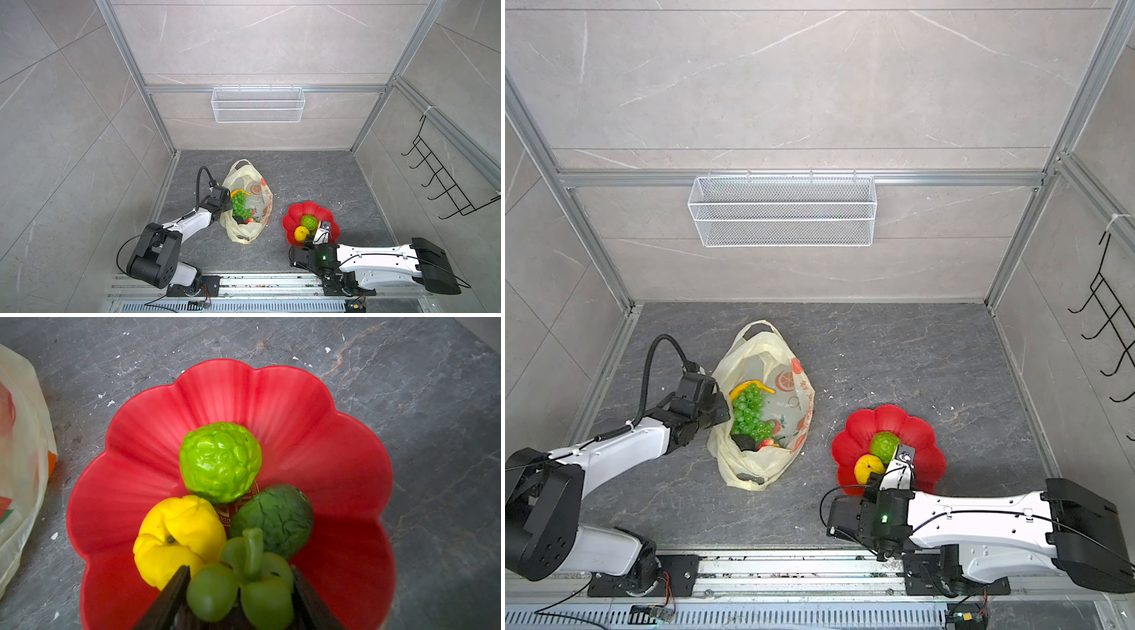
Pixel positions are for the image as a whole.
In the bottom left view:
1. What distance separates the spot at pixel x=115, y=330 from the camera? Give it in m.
0.310m
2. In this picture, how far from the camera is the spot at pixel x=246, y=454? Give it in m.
0.137m
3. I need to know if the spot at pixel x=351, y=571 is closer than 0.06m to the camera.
No
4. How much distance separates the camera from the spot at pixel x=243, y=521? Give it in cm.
12.8cm
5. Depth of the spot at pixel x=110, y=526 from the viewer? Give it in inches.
6.1in
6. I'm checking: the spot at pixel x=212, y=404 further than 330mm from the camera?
No
